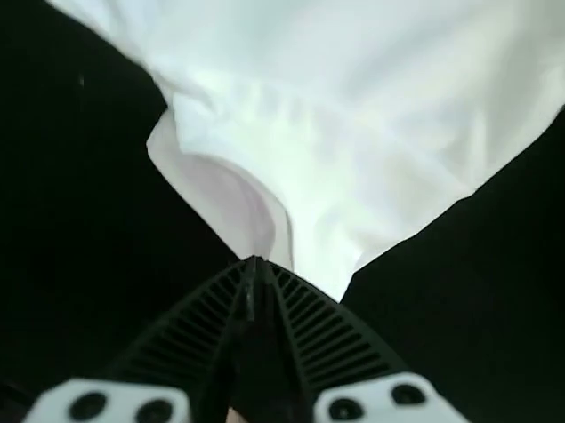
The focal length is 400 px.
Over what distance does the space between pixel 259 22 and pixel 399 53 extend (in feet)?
0.198

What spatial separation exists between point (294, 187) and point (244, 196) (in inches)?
0.89

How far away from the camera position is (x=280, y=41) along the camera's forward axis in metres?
0.168

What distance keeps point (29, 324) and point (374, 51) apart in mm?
206

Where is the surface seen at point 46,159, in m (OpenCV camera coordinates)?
(-0.104, -0.023, 0.178)

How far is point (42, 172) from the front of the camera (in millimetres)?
180

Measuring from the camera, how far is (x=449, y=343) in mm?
214

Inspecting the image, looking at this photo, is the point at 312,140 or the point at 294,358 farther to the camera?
the point at 312,140

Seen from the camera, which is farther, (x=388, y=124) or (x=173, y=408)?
(x=388, y=124)

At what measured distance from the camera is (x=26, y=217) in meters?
0.185

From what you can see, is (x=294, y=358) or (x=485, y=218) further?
(x=485, y=218)

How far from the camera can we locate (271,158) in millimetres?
169

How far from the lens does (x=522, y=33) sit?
6.77 inches

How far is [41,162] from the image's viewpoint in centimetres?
17.9

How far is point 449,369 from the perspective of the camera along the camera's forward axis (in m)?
0.218

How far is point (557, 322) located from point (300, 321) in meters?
0.183

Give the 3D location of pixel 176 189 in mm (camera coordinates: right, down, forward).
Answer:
(-48, -10, 184)

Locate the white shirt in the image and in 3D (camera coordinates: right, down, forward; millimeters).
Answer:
(345,131), at (27, -34, 171)
